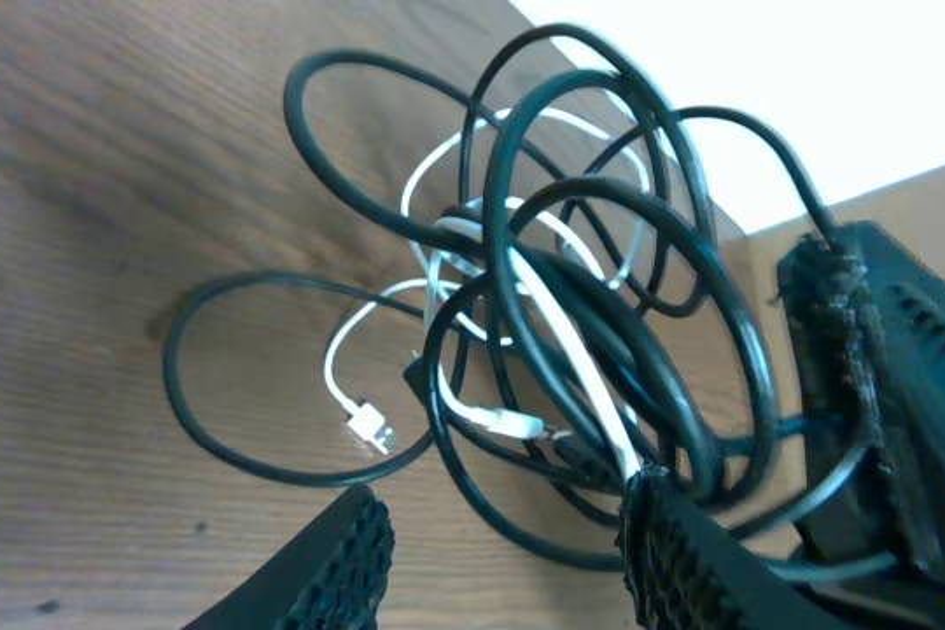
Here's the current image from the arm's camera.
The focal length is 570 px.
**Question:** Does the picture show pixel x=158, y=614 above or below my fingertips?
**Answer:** Pixel x=158, y=614 appears below the fingertips in the picture.

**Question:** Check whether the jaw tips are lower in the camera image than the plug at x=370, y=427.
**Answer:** Yes.

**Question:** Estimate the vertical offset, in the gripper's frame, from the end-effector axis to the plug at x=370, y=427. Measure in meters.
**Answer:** Go 0.11 m down.

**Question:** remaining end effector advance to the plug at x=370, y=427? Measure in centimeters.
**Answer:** 17 cm from the fingertips.

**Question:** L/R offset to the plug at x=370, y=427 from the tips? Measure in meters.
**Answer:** About 0.07 m left.

